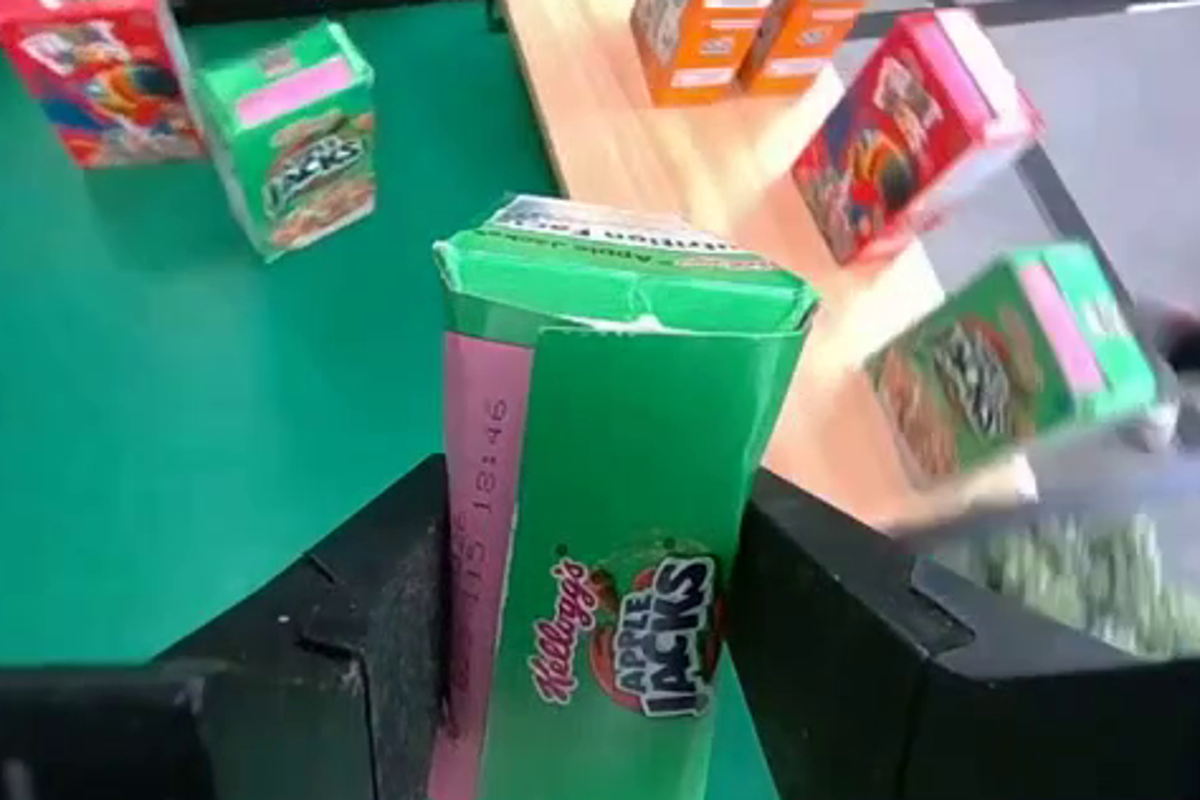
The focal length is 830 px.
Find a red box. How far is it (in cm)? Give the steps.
Position in the image: (77, 6)
Endpoints: (15, 68), (179, 37)
Apparent size = √((179 − 15)² + (68 − 37)²) = 167 px
Actual size ≈ 7.8 cm
Distance = focal length × actual size ÷ apparent size = 830 × 7.8 ÷ 167 = 38.8 cm
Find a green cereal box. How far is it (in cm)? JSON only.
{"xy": [284, 97], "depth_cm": 36.9}
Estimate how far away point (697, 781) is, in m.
0.093
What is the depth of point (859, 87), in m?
0.416
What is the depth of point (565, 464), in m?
0.080
